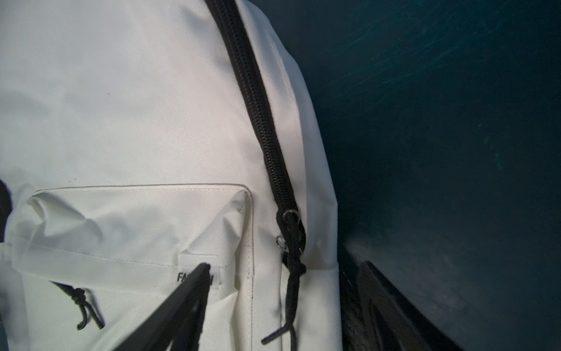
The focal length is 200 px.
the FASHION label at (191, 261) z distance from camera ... 0.151 metres
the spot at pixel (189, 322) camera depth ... 0.081 metres
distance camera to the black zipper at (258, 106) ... 0.107 metres
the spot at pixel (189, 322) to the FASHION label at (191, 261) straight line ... 0.076 metres
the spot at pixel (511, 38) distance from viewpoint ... 0.122 metres
